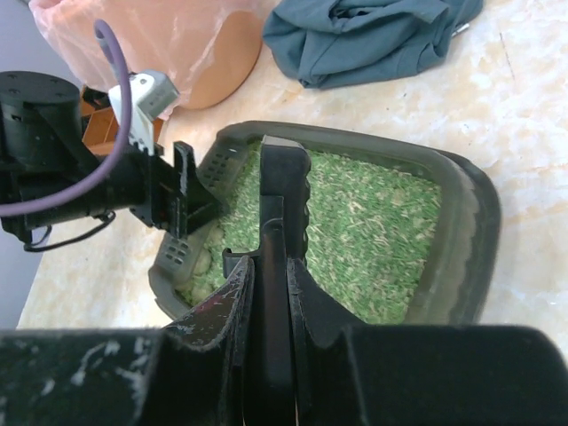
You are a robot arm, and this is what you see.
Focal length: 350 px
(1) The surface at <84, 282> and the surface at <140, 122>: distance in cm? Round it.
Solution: 42
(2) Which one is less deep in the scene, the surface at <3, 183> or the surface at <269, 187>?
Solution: surface at <269, 187>
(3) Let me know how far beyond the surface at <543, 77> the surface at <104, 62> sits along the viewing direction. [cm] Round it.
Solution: 12
